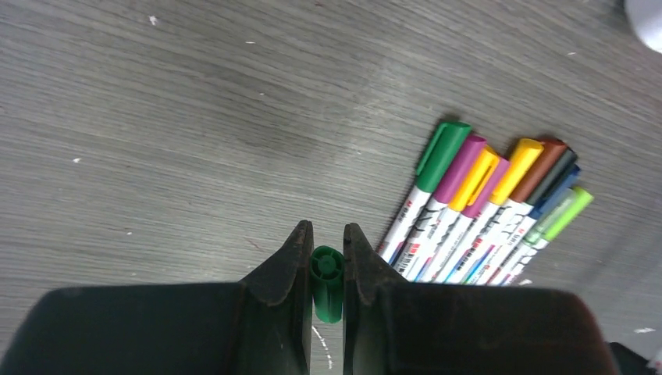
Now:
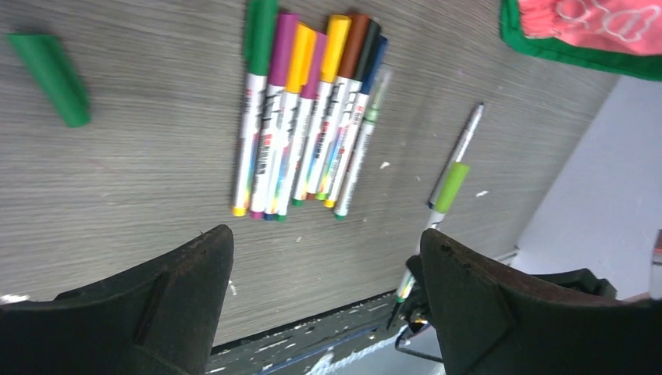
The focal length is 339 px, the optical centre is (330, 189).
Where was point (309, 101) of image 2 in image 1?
[469, 220]
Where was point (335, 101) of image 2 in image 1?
[495, 222]
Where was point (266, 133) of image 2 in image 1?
[415, 242]
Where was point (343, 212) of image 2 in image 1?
hidden
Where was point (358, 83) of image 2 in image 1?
[529, 207]
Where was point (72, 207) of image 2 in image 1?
[220, 272]
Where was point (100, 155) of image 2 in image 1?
[255, 236]
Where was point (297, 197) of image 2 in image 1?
hidden
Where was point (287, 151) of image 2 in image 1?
[430, 260]
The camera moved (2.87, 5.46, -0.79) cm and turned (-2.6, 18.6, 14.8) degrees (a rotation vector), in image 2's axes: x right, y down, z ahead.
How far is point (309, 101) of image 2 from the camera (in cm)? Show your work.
Match in image 1: (469, 220)
Lens distortion: small
Without the rotation = (469, 220) rotated by (2.6, -18.6, -14.8) degrees = (354, 183)
Shift in y = 183 - 101 = 82 px
Pixels from centre = 183 - 189 = -6 px
Depth = (focal length * move down - pixels from centre * move ahead) / shift = (339 * 5.46 - (-6) * (-0.79)) / 82 = (1850.94 - 4.74) / 82 = 1846.2 / 82 = 22.5 cm
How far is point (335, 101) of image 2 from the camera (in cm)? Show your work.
Match in image 1: (495, 222)
Lens distortion: small
Without the rotation = (495, 222) rotated by (2.6, -18.6, -14.8) degrees = (375, 178)
Shift in y = 178 - 101 = 77 px
Pixels from centre = 178 - 189 = -11 px
Depth = (focal length * move down - pixels from centre * move ahead) / shift = (339 * 5.46 - (-11) * (-0.79)) / 77 = (1850.94 - 8.69) / 77 = 1842.25 / 77 = 23.9 cm
